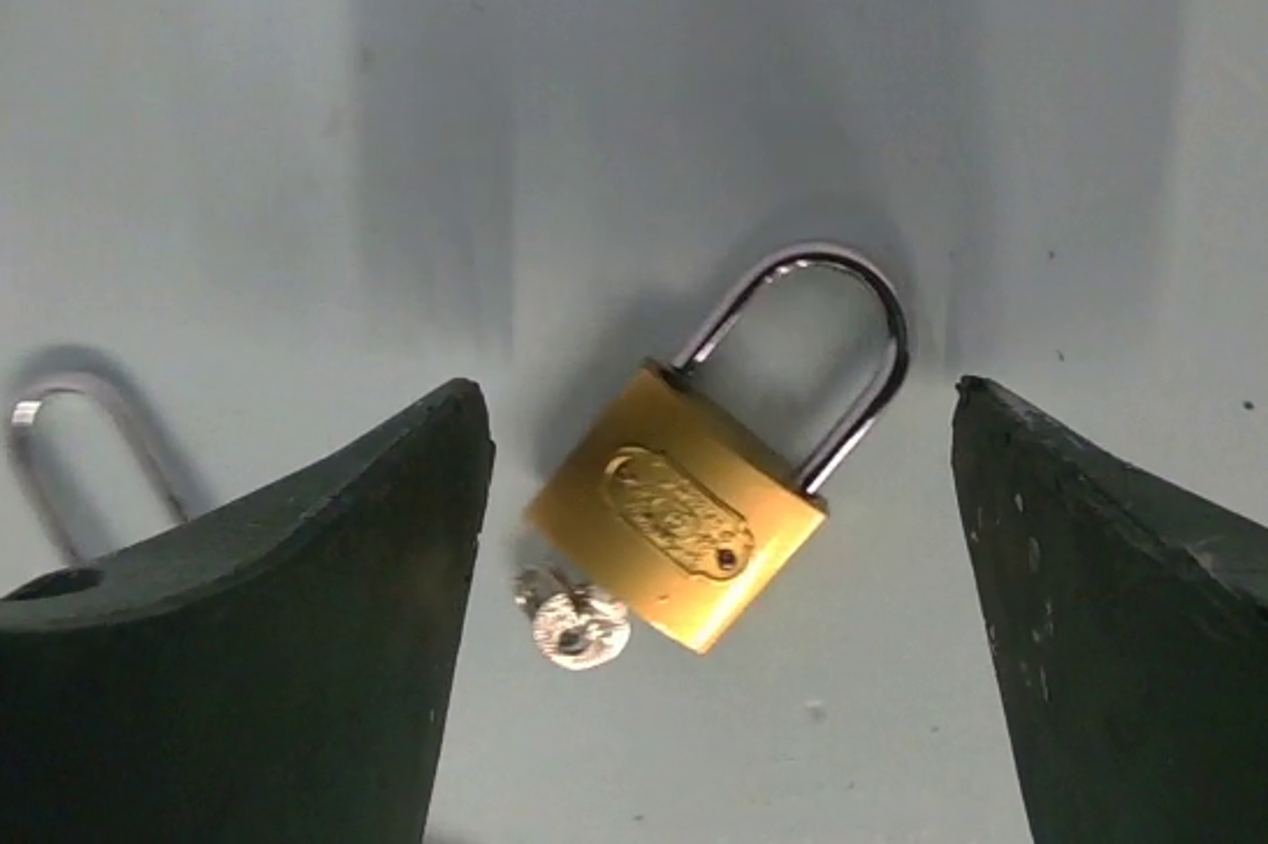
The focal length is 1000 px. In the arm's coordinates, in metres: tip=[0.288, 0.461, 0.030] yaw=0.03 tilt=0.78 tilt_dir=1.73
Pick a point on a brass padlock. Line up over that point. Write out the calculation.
Brass padlock: pixel (678, 508)
Going straight down, the gripper lands at: (724, 399)
Offset right in the picture: about -0.006 m
Offset up in the picture: about -0.016 m
Picture right, in the arm's axes = (cos(yaw), sin(yaw)) = (cos(0.03), sin(0.03)) = (1.000, 0.030)
Picture up, in the arm's axes = (-sin(yaw), cos(yaw)) = (-0.030, 1.000)
Move = offset right * picture right + offset up * picture up = -0.006 * (1.000, 0.030) + (-0.016) * (-0.030, 1.000) = (-0.006, -0.016) m
Target = tip + move = (0.288, 0.461) + (-0.006, -0.016) = (0.282, 0.445) m
Length of the move = sqrt((-0.006)^2 + (-0.016)^2) = 0.017 m
Lined up already (within 0.02 m)? 0.017 < 0.02, so yes
